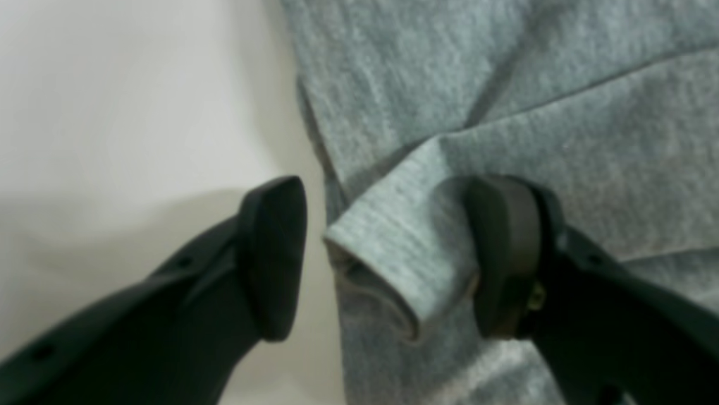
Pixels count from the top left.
**Depth reading at the surface at 145,12? [cm]**
16.2

**Tell me: the surface at 62,92 or the surface at 216,142, which is nearer the camera?**
surface at 216,142

**Depth estimate for the surface at 523,109, please. [cm]**
10.0

**What's the camera's distance to the surface at 330,310? [cm]**
14.9

**Looking at this photo, what's the depth of the surface at 49,195? [cm]**
19.5

**So how far away from us is the surface at 532,201 in this picture? [cm]**
8.0

**Please compute the straight-line distance between the surface at 330,310 and the surface at 523,109. [cm]**
9.9

